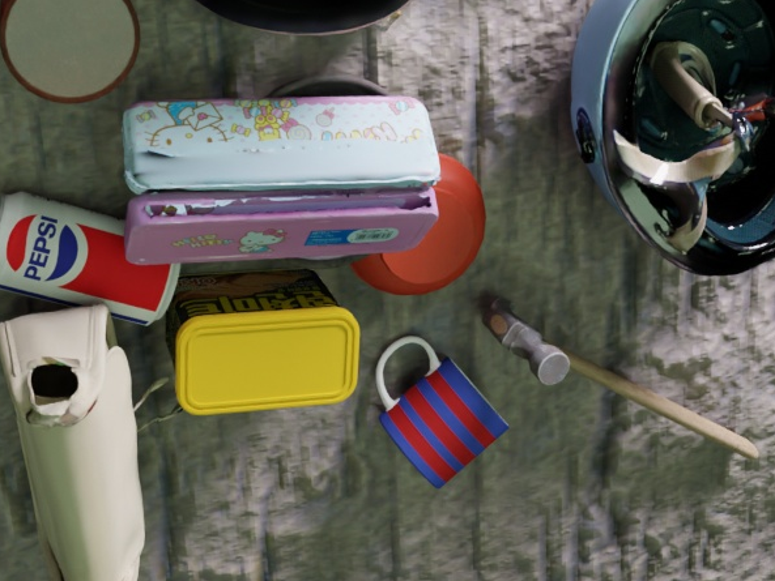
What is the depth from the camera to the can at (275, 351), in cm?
89.2
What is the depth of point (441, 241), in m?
0.921
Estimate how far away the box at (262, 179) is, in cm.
82.4
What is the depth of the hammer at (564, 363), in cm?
100.3
